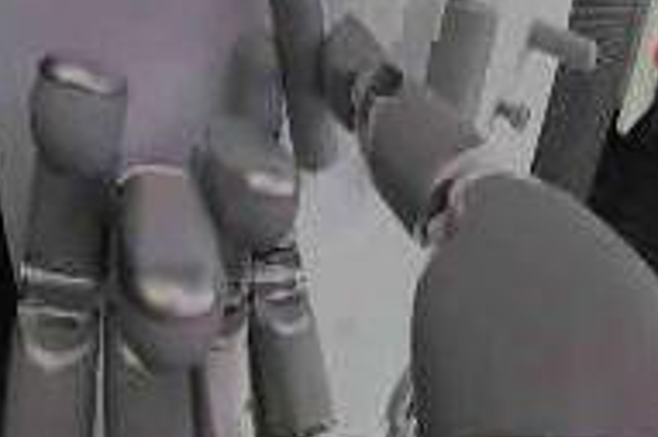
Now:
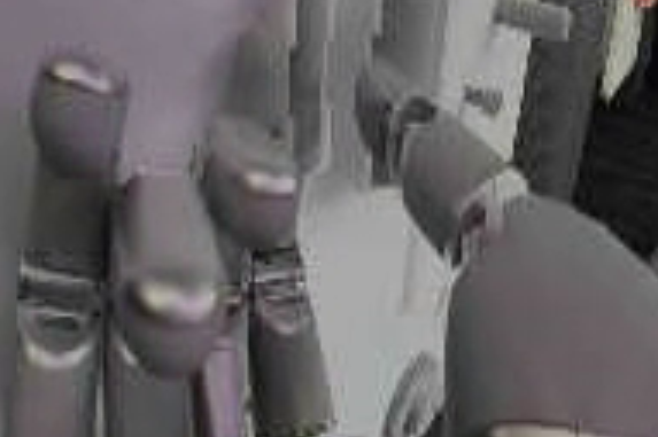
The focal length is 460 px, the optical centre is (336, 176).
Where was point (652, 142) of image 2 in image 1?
out of view
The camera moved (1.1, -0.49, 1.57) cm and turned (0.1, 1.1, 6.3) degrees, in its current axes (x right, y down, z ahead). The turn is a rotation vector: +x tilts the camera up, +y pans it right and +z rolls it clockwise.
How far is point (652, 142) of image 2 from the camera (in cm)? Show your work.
In image 1: out of view, so can't triangulate
Depth by eye ≈ 201.3 cm
